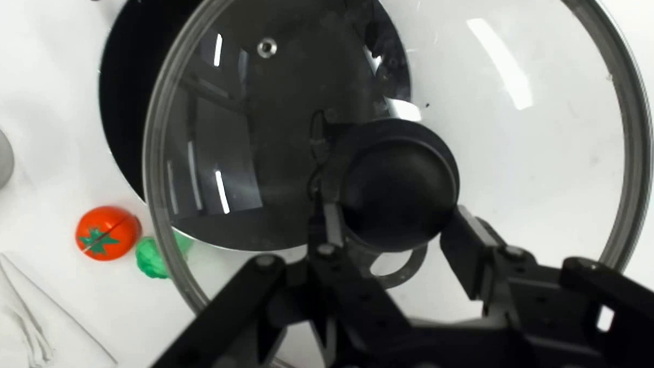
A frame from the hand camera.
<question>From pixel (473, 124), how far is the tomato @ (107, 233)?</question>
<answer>about 38.8 cm</answer>
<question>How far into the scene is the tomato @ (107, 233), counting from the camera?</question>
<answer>about 38.9 cm</answer>
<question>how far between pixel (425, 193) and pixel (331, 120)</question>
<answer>about 7.6 cm</answer>
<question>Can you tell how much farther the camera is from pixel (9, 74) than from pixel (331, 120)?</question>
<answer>about 18.0 cm</answer>
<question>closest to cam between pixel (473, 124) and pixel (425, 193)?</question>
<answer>pixel (425, 193)</answer>
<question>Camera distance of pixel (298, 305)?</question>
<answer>about 11.7 cm</answer>
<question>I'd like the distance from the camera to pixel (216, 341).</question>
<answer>about 8.8 cm</answer>
